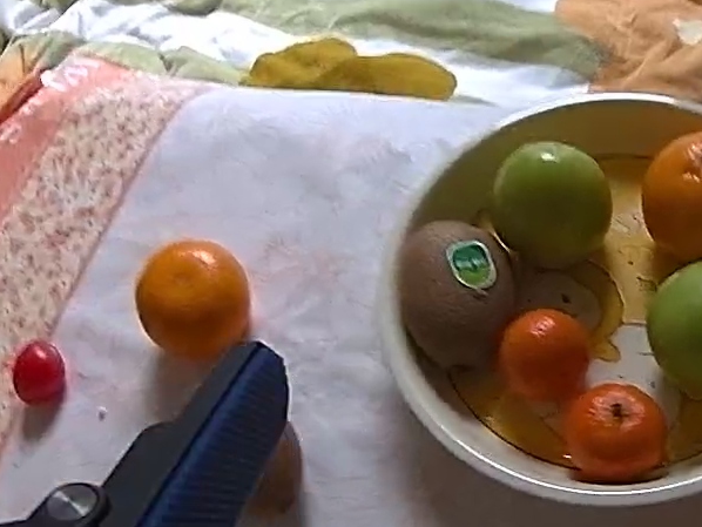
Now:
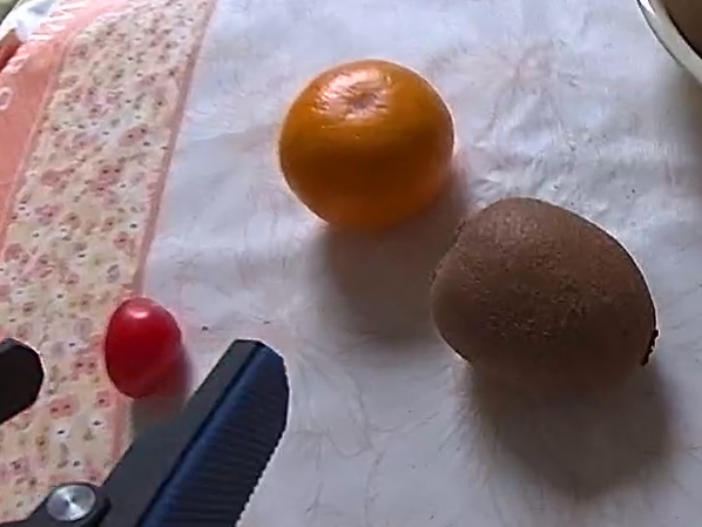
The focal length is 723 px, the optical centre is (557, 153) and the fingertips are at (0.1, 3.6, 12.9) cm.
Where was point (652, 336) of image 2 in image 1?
[290, 499]
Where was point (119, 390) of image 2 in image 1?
[17, 394]
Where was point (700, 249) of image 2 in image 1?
[366, 453]
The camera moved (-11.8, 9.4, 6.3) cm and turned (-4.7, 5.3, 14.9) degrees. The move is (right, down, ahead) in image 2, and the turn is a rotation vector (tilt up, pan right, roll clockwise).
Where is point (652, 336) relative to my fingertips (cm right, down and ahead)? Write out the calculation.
In image 1: (290, 499)
Lens distortion: too large to triangulate
Depth ≈ 18.8 cm
Right of the camera = (x − centre x) × depth ÷ focal length = (652 − 557) × 18.8 ÷ 723 = 2.5 cm
Down from the camera = (y − centre y) × depth ÷ focal length = (336 − 153) × 18.8 ÷ 723 = 4.8 cm
Offset = (right, down, depth) − fingertips = (2.5, 4.8, 18.8) − (0.1, 3.6, 12.9) = (2.4, 1.2, 5.9) cm
Between the fingers? no
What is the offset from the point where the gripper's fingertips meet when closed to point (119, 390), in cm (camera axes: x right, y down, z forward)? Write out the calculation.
In image 1: (17, 394)
Lens distortion: too large to triangulate
Depth ≈ 20.9 cm
Right of the camera ≈ -15.4 cm
Down from the camera ≈ 8.3 cm
Offset = (right, down, depth) − fingertips = (-15.4, 8.3, 20.9) − (0.1, 3.6, 12.9) = (-15.5, 4.7, 8.0) cm
Between the fingers? no
